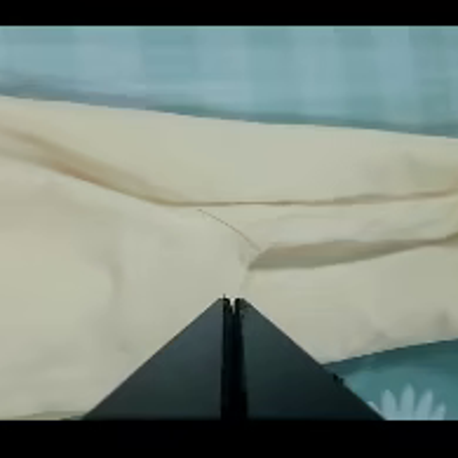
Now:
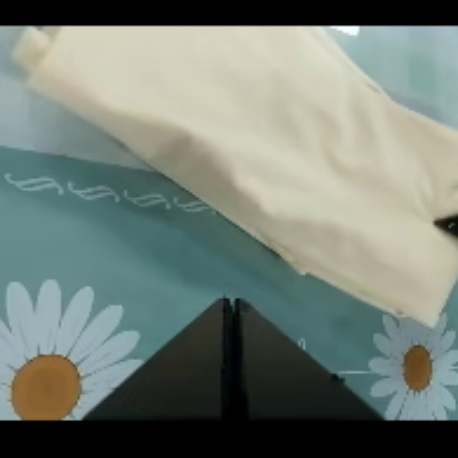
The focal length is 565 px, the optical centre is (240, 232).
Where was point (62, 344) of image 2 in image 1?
out of view
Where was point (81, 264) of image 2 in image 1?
out of view
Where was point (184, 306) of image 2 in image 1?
out of view
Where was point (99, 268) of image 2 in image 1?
out of view
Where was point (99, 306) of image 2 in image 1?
out of view
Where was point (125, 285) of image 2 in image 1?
out of view
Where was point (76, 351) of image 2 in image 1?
out of view
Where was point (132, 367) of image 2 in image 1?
out of view
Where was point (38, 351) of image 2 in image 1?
out of view
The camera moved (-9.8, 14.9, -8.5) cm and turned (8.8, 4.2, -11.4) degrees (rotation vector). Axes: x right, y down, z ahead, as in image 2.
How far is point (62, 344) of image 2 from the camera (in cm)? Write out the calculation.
In image 1: out of view, so can't triangulate
Depth by eye ≈ 31.4 cm
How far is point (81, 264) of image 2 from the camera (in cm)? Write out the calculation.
In image 1: out of view, so can't triangulate
Depth by eye ≈ 32.6 cm
